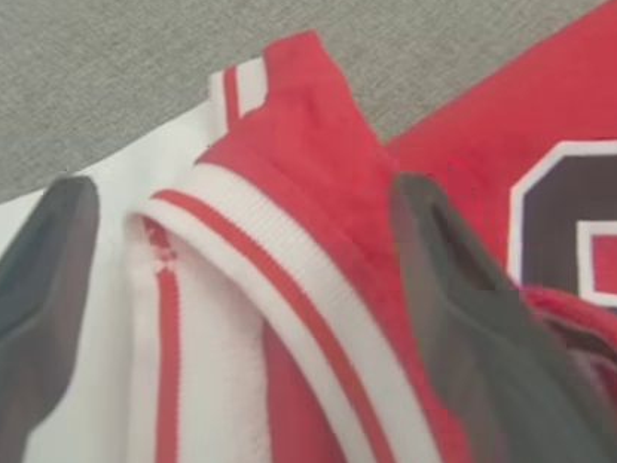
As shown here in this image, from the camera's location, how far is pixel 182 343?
12.2 centimetres

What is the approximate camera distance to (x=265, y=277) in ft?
0.396

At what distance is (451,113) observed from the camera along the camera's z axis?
171 millimetres

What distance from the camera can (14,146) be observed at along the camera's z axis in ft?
0.595

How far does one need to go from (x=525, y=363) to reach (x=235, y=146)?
3.00 inches

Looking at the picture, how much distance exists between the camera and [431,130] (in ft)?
0.556

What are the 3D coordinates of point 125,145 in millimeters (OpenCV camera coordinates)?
(-47, -22, 184)

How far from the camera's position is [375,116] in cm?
19.9

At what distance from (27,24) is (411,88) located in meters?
0.113

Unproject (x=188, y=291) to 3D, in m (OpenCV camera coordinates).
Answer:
(-0.021, 0.010, 0.126)

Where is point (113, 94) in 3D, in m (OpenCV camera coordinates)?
(-0.053, -0.037, 0.193)

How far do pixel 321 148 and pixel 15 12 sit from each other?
0.125 metres

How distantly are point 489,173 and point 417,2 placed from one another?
0.083 metres

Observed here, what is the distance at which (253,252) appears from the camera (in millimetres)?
122

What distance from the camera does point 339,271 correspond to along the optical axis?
12.3cm

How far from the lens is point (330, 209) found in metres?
0.130

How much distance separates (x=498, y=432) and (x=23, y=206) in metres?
0.130
